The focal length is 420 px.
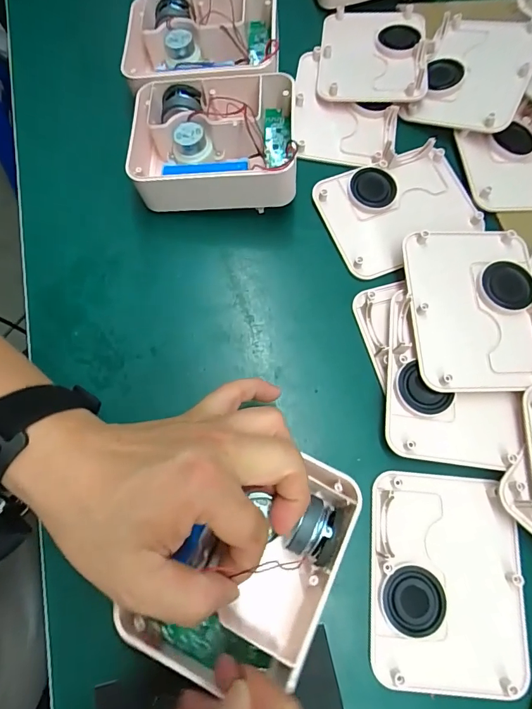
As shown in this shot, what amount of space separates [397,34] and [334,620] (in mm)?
502

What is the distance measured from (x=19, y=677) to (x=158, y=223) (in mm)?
330

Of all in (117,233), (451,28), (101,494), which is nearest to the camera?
(101,494)

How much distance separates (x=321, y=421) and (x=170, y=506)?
0.147 meters

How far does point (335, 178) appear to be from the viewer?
36.0 cm

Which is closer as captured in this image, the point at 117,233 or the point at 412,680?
the point at 412,680

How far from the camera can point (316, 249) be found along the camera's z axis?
344 mm

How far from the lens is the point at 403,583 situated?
26.6 centimetres

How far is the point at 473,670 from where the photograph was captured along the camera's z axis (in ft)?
0.843

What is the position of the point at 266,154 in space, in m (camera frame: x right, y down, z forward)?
(0.000, -0.156, 0.328)

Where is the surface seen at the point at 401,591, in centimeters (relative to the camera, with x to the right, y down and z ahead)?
(8.6, 15.0, 26.5)

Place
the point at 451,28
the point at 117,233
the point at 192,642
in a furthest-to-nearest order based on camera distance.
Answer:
the point at 451,28, the point at 117,233, the point at 192,642

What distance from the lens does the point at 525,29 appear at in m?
0.378

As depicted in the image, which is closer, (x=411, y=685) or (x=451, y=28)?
(x=411, y=685)

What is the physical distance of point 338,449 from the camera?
11.78 inches

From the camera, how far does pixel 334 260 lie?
1.121 ft

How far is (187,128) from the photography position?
1.061 ft

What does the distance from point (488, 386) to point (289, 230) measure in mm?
193

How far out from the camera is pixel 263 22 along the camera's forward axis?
14.78 inches

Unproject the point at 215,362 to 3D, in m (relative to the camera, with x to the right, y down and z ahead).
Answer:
(-0.038, 0.006, 0.316)

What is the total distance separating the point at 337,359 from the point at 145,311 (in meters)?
0.153

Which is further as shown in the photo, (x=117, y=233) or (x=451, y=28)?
(x=451, y=28)

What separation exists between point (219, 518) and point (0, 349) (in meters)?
0.158
